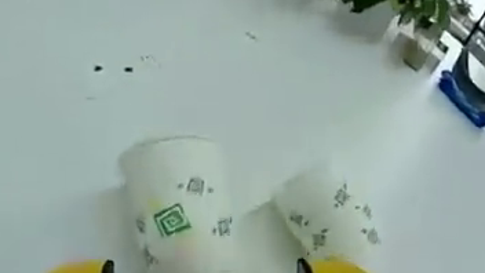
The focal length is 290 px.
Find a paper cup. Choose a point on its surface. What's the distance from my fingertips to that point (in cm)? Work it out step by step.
Where the fingertips would meet: pixel (198, 240), depth ≈ 12.4 cm
Paper cup: pixel (177, 185), depth ≈ 15.8 cm
Ahead = object depth - fingertip depth = 15.8 - 12.4 = 3.4 cm
Right of the fingertips ≈ -1.2 cm
Down from the fingertips ≈ -1.9 cm
Total distance = sqrt(ahead^2 + right^2 + down^2) = sqrt(3.4^2 + (-1.2)^2 + (-1.9)^2) = 4.1 cm
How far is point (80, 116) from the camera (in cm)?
25.5
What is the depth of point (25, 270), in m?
0.15
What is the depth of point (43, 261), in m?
0.16
